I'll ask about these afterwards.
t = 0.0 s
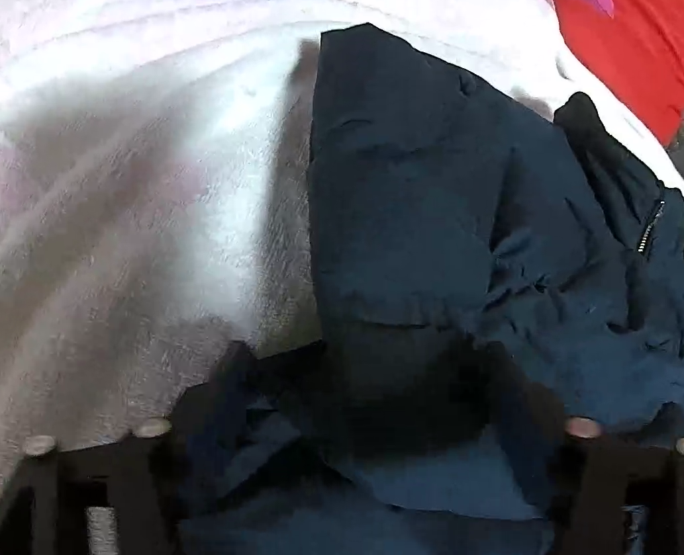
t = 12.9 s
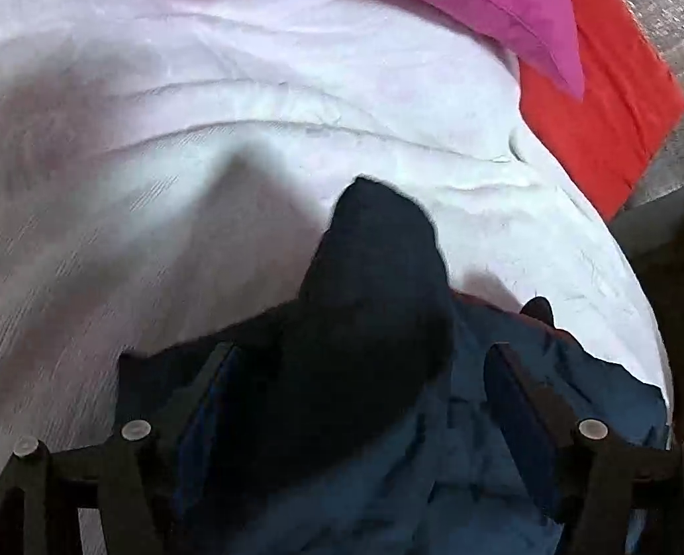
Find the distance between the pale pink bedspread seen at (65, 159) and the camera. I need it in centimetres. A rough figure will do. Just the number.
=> 14
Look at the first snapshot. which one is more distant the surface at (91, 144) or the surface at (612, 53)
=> surface at (612, 53)
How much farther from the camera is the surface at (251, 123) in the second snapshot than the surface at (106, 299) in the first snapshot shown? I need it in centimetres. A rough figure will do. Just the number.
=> 8
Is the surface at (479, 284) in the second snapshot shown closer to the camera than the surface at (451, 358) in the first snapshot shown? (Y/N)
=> N
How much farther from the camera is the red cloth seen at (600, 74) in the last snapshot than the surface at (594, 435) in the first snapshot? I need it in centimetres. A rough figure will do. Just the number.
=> 48
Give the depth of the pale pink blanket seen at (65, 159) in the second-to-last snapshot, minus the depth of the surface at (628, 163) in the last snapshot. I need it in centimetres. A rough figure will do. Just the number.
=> -50
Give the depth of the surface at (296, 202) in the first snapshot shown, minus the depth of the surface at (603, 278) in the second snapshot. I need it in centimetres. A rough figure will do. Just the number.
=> -33
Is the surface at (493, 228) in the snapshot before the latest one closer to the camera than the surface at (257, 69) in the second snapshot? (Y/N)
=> Y
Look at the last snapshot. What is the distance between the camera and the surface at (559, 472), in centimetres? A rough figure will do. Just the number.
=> 7
